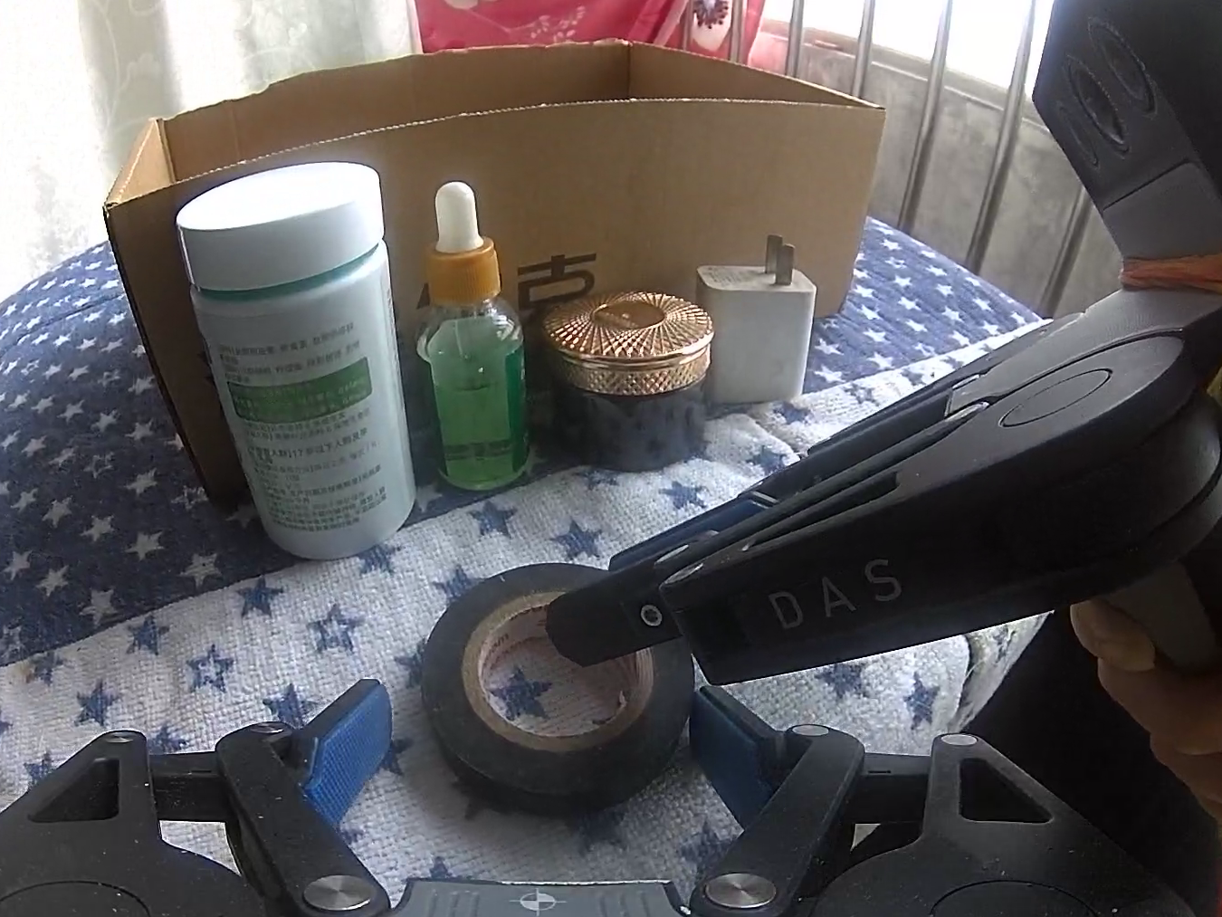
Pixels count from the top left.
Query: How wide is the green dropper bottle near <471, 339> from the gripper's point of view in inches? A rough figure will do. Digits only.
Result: 1
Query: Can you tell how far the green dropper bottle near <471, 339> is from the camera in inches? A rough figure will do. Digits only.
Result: 7
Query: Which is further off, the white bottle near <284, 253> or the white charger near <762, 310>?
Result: white charger
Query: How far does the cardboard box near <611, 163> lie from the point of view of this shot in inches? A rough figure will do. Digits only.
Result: 8
